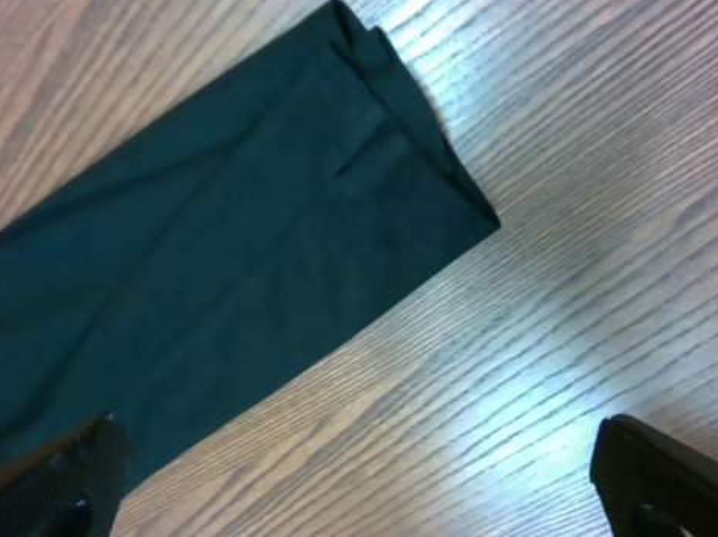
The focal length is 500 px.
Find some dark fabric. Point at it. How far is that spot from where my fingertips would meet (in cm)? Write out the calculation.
Where the fingertips would meet: pixel (358, 441), depth ≈ 9.5 cm
Dark fabric: pixel (204, 264), depth ≈ 29.5 cm
Ahead = object depth − fingertip depth = 29.5 − 9.5 = 20.0 cm
Right of the fingertips ≈ -9.1 cm
Down from the fingertips ≈ -3.1 cm
Total distance = √(ahead² + right² + down²) = √(20.0² + (-9.1)² + (-3.1)²) = 22.2 cm
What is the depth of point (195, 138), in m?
0.277
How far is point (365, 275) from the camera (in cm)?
27.2
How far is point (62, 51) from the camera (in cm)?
28.9
